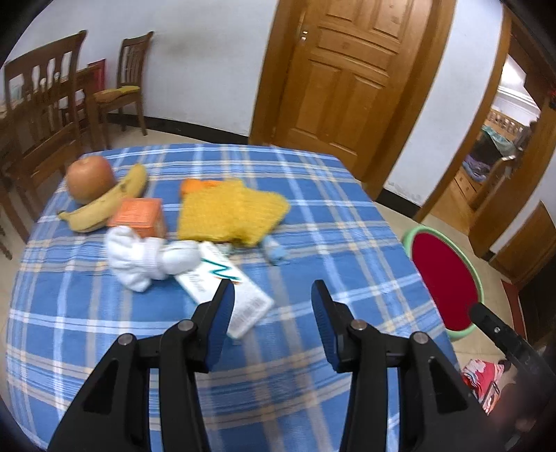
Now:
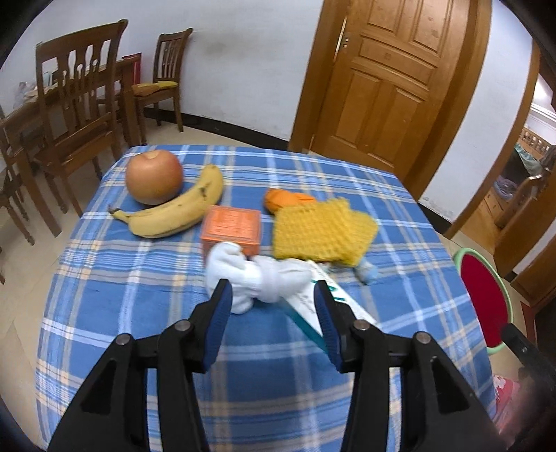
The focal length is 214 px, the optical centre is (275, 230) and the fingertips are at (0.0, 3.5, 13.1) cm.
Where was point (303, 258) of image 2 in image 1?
[200, 240]
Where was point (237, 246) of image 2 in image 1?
[128, 229]
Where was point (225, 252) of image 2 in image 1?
[114, 234]
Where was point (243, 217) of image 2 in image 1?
[144, 205]
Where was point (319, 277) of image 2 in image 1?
[210, 256]
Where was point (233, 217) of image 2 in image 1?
[136, 206]
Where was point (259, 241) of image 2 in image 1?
[153, 224]
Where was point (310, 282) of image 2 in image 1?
[200, 261]
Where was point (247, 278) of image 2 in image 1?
[133, 255]
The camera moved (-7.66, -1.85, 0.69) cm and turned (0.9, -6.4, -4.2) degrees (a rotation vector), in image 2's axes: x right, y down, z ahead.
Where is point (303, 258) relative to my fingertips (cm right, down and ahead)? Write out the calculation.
Same point in image 1: (200, 240)
Lens distortion: small
With the camera's turn undone = (200, 240) rotated by (-0.9, 6.4, 4.2) degrees = (225, 239)
Parallax in x = 225 - 303 = -78 px
Pixels from centre = 225 - 275 = -50 px
Depth = (focal length * move right - pixels from centre * move ahead) / parallax = (214 * (-7.66) - (-50) * 0.69) / (-78) = (-1639.24 - (-34.5)) / (-78) = -1604.74 / (-78) = 20.6 cm
Right of the camera = (x - centre x) * depth / focal length = (303 - 275) * 20.6 / 214 = 2.7 cm
Down from the camera = (y - centre y) * depth / focal length = (258 - 230) * 20.6 / 214 = 2.7 cm
Offset = (right, down, depth) - fingertips = (2.7, 2.7, 20.6) - (0.0, 3.5, 13.1) = (2.7, -0.8, 7.5) cm
Between the fingers? no
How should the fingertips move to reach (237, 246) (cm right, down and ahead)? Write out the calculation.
Same point in image 1: (128, 229)
Lens distortion: too large to triangulate
Depth ~ 14.9 cm
Right of the camera = (x - centre x) * depth / focal length = (237 - 275) * 14.9 / 214 = -2.6 cm
Down from the camera = (y - centre y) * depth / focal length = (246 - 230) * 14.9 / 214 = 1.1 cm
Offset = (right, down, depth) - fingertips = (-2.6, 1.1, 14.9) - (0.0, 3.5, 13.1) = (-2.6, -2.4, 1.8) cm
Between the fingers? no
